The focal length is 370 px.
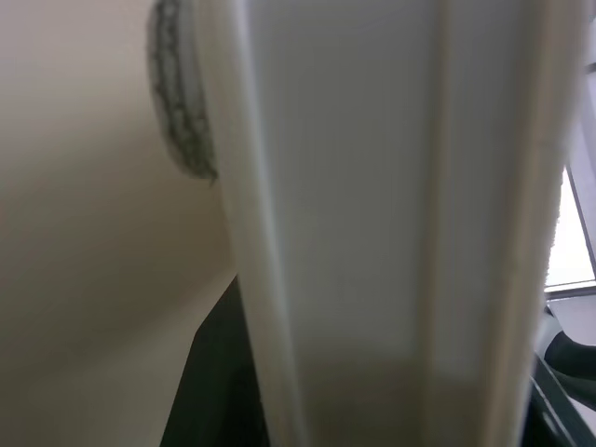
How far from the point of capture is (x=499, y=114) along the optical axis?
54mm

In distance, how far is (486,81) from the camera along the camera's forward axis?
5.3 cm

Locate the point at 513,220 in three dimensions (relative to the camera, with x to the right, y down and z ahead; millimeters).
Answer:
(34, -1, 57)

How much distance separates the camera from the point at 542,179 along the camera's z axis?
0.056 meters

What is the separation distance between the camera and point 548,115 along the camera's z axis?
0.053 metres

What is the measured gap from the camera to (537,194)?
0.184ft

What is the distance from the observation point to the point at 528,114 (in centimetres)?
5.3

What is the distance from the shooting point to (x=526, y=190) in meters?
0.056

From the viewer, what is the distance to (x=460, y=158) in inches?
2.18

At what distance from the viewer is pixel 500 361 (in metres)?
0.064

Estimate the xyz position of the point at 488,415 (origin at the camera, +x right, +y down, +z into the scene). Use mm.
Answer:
(35, 35, 67)

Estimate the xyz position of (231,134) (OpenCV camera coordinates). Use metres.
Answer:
(-0.010, -0.014, 0.056)
